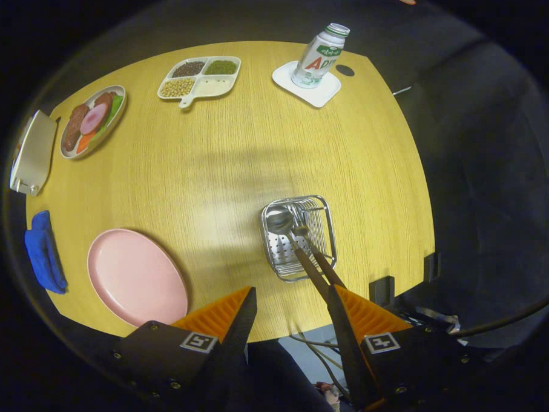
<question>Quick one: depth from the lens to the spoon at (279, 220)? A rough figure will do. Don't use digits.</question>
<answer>Twenty-nine centimetres</answer>
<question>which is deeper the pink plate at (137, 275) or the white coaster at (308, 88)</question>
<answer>The white coaster</answer>
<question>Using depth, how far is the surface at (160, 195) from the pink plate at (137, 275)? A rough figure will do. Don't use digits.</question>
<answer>Sixteen centimetres</answer>
